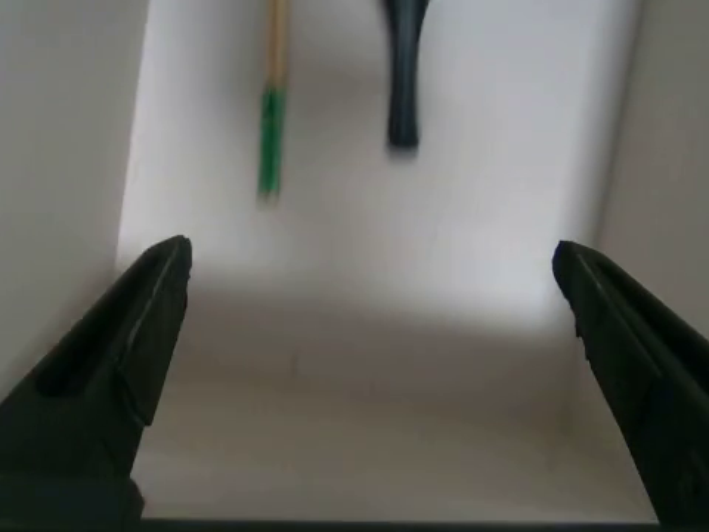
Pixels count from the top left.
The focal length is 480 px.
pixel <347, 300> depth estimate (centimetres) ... 35.0
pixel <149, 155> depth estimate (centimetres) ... 33.0
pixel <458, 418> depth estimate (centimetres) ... 35.7
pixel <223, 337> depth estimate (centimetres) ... 34.5
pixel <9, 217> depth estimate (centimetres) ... 21.5
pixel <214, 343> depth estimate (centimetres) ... 34.4
